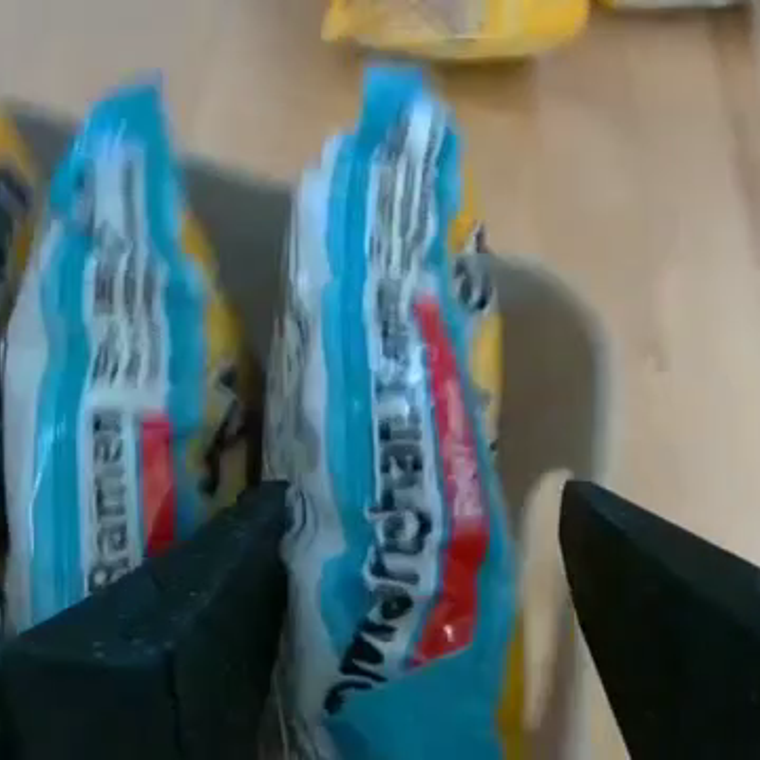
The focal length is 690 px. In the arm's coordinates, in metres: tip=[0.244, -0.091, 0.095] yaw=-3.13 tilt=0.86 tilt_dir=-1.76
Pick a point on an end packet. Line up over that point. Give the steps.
End packet: pixel (387, 362)
Where the gripper would land: (423, 505)
Gap right in the picture ≈ -0.011 m
Gap up in the picture ≈ 0.013 m
Picture right, in the arm's axes = (cos(yaw), sin(yaw)) = (cos(-3.13), sin(-3.13)) = (-1.000, -0.012)
Picture up, in the arm's axes = (-sin(yaw), cos(yaw)) = (0.012, -1.000)
Move = gap right × picture right + gap up × picture up = -0.011 × (-1.000, -0.012) + 0.013 × (0.012, -1.000) = (0.011, -0.013) m
Target = tip + move = (0.244, -0.091) + (0.011, -0.013) = (0.255, -0.104) m
Distance to move = √(0.011² + (-0.013)²) = 0.017 m
Lined up before the move (within 0.02 m)? 0.017 < 0.02, so yes
